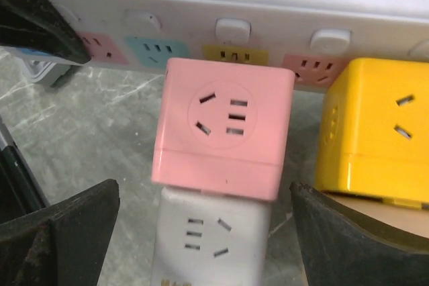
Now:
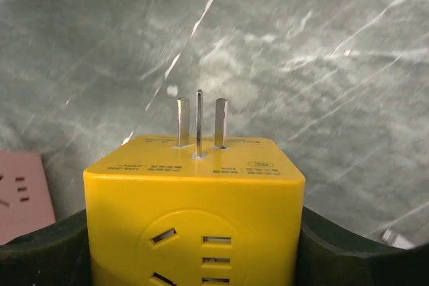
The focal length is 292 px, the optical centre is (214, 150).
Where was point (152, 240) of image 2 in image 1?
moved
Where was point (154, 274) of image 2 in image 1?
moved
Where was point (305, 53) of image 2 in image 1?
out of view
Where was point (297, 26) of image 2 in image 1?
out of view
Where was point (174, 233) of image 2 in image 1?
moved
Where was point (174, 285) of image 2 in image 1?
moved
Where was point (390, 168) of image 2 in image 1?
out of view
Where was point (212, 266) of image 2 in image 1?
moved
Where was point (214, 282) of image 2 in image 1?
moved
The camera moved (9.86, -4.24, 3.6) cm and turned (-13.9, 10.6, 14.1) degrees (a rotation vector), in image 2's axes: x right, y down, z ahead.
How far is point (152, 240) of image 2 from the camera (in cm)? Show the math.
Same point in image 1: it moved, so can't triangulate
Estimated depth ≈ 8.1 cm
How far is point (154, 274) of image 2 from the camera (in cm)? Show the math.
Same point in image 1: it moved, so can't triangulate
Estimated depth ≈ 8.4 cm
